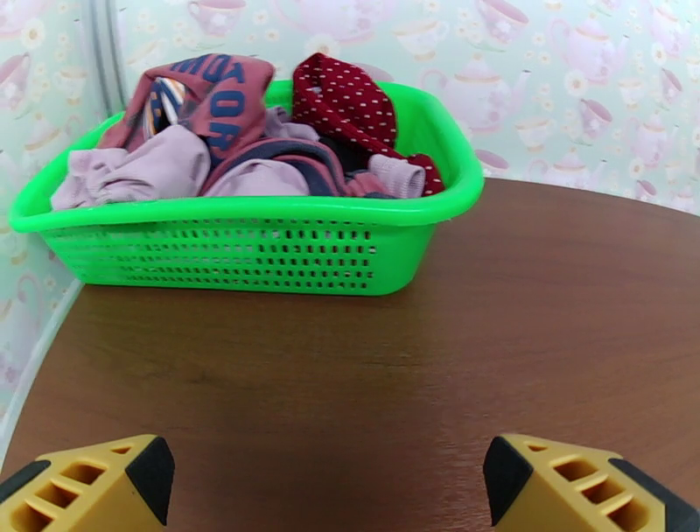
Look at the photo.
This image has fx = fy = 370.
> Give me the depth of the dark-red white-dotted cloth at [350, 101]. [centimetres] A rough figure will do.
32 cm
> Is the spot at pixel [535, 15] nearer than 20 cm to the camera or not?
no
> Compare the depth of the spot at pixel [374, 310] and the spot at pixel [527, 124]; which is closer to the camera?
the spot at pixel [374, 310]
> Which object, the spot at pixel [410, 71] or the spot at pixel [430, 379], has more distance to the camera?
the spot at pixel [410, 71]
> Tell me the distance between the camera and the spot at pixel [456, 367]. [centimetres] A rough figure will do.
22 cm
